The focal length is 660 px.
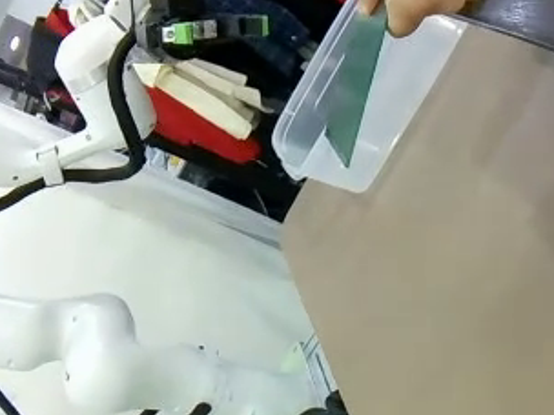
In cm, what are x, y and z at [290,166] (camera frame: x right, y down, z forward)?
(1.7, -5.4, 86.9)

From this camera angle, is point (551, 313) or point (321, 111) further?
point (321, 111)

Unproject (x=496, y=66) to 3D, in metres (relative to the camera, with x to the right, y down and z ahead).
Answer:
(0.240, -0.161, 0.697)

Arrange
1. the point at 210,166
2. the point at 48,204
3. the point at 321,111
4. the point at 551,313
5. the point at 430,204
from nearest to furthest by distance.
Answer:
the point at 551,313, the point at 430,204, the point at 321,111, the point at 48,204, the point at 210,166

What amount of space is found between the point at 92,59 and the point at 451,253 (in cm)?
54.0

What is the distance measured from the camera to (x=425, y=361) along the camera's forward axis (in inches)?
23.12

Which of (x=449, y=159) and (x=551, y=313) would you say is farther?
(x=449, y=159)

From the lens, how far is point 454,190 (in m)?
0.67

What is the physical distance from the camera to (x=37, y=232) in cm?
197.1

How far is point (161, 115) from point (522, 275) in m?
1.82

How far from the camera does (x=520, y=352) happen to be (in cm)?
48.0

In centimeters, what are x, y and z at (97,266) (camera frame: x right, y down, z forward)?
(-57.1, 17.8, 203.9)

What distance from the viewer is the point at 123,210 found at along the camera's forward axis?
204.5 centimetres

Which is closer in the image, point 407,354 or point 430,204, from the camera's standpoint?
point 407,354

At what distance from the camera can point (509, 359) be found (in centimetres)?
48.8

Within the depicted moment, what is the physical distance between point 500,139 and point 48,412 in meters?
1.84

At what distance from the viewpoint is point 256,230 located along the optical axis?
8.102 ft

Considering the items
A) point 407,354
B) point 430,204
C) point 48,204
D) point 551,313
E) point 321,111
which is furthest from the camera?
point 48,204

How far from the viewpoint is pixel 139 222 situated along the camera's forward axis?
2054 mm

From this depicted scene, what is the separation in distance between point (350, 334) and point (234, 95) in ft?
4.75

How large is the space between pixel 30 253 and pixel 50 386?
426 mm

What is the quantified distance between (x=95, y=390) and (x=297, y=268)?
0.34m

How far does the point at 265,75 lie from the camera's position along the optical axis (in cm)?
210.6
